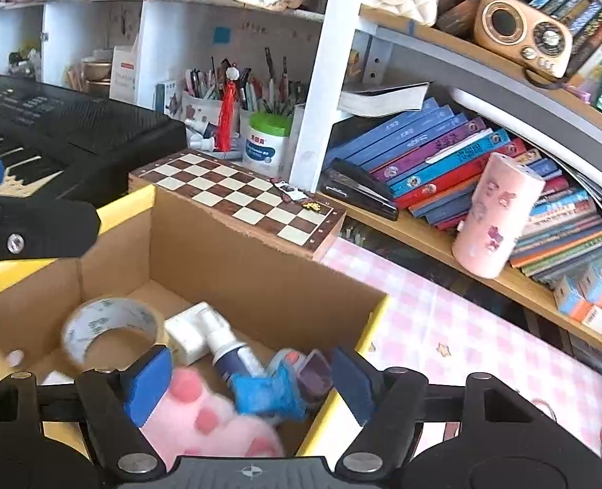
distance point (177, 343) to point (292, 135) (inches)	16.5
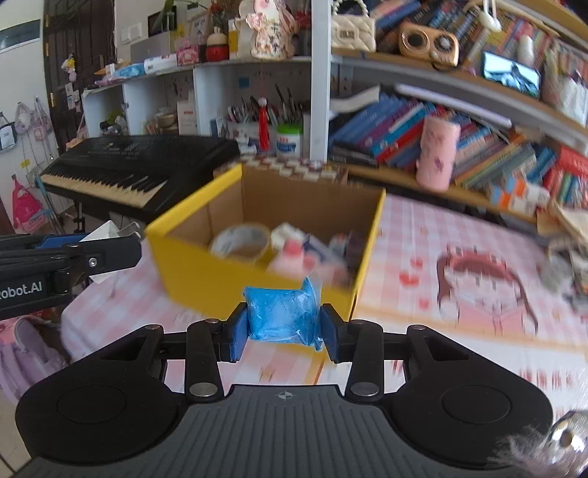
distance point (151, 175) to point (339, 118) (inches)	20.5
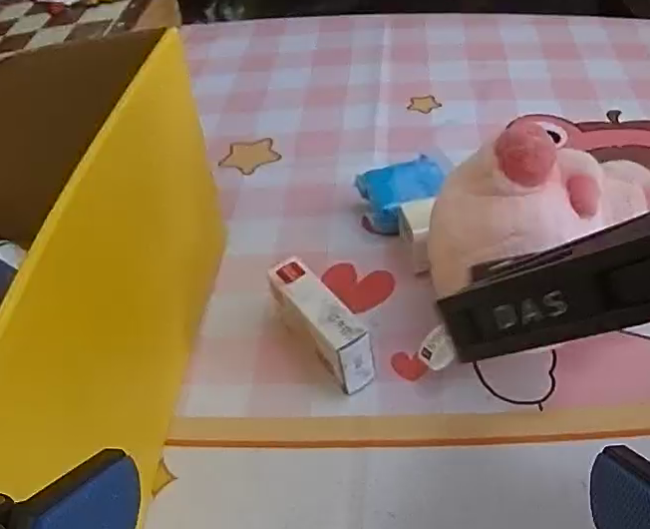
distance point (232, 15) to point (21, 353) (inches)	19.5
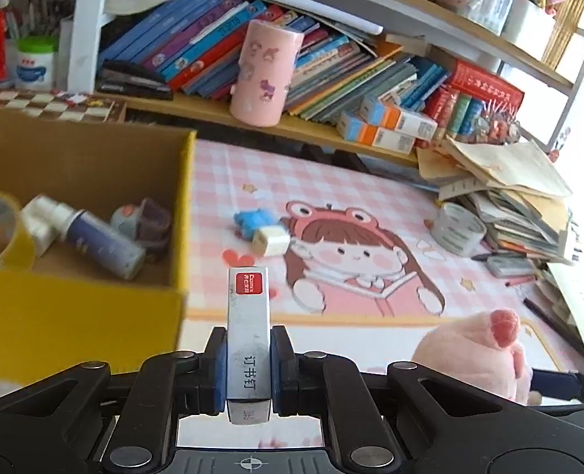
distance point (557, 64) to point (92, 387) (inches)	38.9
